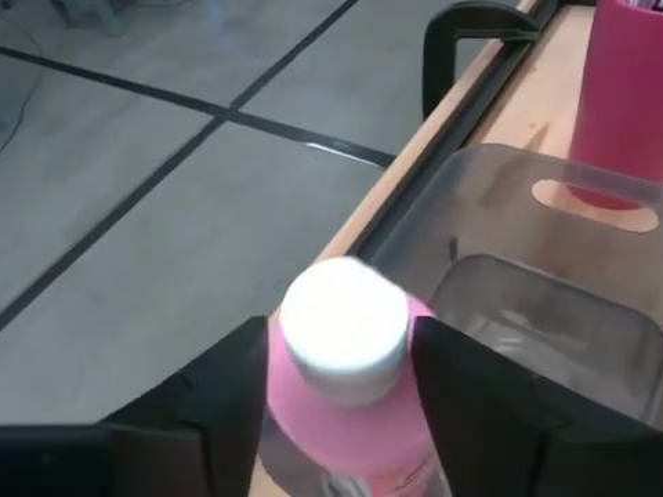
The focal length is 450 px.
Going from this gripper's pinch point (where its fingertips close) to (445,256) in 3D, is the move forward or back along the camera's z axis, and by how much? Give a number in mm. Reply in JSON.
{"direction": "forward", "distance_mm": 173}

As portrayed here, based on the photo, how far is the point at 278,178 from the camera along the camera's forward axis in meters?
1.672

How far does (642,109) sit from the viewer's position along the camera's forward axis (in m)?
0.239

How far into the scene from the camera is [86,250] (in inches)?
63.19

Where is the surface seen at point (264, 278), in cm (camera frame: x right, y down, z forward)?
(-21.1, 9.3, 139.1)

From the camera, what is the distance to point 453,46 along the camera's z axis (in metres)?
0.438

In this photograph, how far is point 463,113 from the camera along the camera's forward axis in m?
0.362

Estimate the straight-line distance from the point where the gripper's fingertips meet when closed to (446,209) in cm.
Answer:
16.5

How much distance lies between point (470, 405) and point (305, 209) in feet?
4.867

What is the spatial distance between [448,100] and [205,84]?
206.6 cm

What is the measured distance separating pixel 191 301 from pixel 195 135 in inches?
34.50

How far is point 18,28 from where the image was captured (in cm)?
319.3

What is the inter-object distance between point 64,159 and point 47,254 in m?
0.609

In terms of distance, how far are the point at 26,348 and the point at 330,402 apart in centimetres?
162.0

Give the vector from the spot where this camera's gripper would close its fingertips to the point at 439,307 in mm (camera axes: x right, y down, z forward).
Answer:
(61, 16, 165)

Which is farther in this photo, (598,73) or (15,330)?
(15,330)

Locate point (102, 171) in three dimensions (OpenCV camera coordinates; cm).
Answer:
(-99.8, -33.4, 189.6)

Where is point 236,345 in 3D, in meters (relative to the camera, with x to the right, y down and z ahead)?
(-0.018, 0.019, 0.085)

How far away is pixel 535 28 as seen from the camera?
0.401 meters

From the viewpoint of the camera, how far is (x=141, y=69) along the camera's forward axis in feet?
7.974

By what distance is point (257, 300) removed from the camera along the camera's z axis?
52.87 inches

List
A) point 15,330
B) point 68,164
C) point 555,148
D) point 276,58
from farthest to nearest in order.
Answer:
point 276,58 → point 68,164 → point 15,330 → point 555,148

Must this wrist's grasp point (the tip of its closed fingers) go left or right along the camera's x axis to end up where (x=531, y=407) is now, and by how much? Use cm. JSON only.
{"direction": "right", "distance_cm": 2.4}

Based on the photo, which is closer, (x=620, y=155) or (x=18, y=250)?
(x=620, y=155)

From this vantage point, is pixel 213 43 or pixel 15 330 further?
pixel 213 43

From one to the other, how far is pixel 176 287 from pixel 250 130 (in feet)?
2.629

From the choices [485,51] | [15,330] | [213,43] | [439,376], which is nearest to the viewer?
[439,376]
